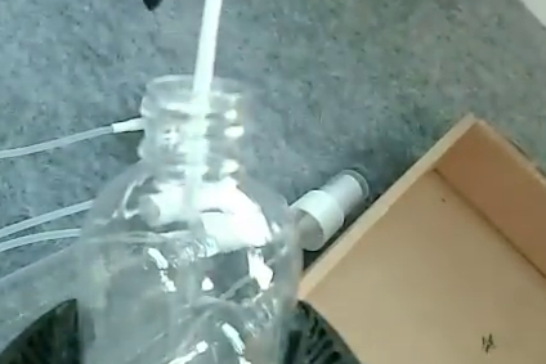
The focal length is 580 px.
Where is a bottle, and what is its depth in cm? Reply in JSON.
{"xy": [188, 286], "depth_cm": 11.8}
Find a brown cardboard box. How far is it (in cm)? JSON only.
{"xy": [457, 288], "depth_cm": 27.5}
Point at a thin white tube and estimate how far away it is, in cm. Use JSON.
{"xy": [57, 234], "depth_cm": 23.4}
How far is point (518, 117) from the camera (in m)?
0.342
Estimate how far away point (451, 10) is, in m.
0.367
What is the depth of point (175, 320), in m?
0.119
